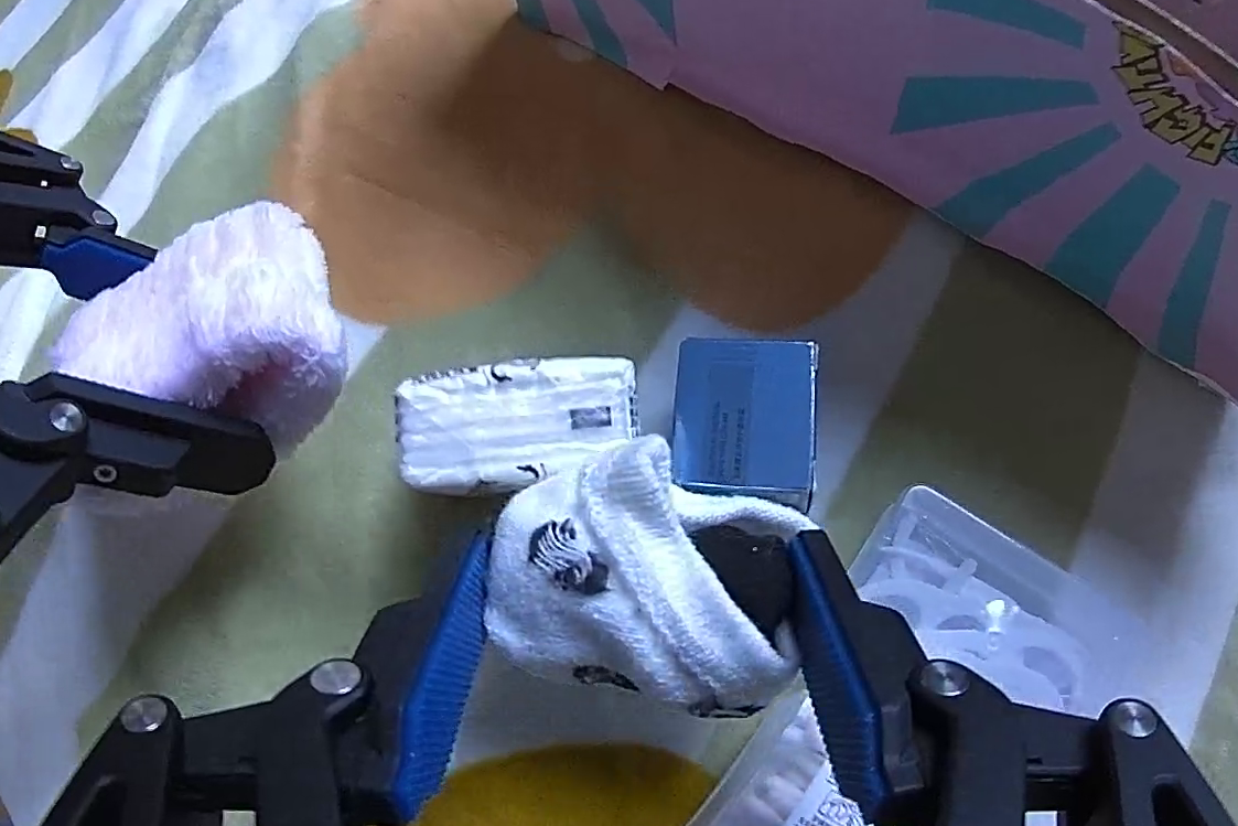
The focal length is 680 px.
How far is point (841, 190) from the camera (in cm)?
20.3
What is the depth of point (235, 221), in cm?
13.2
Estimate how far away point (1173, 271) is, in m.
0.144
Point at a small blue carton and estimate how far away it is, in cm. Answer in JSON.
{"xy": [744, 417], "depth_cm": 15.5}
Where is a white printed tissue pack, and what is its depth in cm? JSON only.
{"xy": [513, 422], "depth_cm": 12.7}
